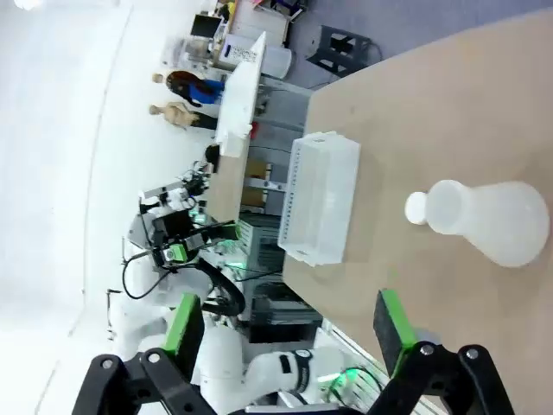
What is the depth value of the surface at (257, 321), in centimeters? 195.7 cm
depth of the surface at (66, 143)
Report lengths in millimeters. 3703 mm
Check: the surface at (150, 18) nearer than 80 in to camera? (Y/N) N
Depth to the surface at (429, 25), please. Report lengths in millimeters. 1511 mm
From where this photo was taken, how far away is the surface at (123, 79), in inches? 152.5 in
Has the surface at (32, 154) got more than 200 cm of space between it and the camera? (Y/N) Y
